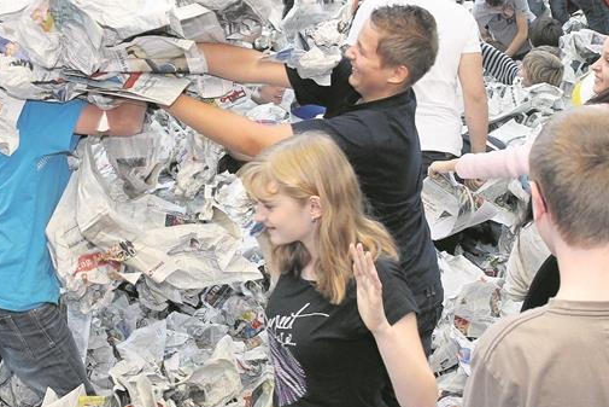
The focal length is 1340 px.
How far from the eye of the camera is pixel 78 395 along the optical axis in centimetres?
352

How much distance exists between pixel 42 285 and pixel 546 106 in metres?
3.50

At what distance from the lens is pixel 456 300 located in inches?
177

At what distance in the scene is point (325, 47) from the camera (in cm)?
339

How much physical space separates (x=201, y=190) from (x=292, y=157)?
71.2 inches

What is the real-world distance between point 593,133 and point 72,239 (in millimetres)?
1569

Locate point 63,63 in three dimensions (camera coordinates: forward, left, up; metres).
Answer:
(3.17, 0.58, 0.33)

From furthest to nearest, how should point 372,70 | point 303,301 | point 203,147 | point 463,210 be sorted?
point 463,210 > point 203,147 > point 372,70 > point 303,301

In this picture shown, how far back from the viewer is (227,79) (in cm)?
338

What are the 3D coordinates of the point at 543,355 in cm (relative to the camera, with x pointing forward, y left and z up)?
(207, -35, -23)

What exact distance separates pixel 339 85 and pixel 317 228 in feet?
2.47

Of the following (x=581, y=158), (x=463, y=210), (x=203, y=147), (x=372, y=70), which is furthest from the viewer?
(x=463, y=210)

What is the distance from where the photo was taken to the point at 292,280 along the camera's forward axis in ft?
8.60

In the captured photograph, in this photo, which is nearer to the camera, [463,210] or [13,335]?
[13,335]

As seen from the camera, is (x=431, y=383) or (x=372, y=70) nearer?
(x=431, y=383)

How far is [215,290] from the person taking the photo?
4473 mm

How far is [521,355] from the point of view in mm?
2080

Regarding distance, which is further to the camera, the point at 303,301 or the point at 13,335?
the point at 13,335

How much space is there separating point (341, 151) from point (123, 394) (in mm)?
1372

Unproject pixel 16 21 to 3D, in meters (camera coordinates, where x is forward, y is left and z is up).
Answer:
(3.13, 0.68, 0.43)

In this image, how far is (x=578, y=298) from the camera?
210 cm

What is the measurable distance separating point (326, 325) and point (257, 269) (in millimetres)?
1188

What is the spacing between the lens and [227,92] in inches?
137
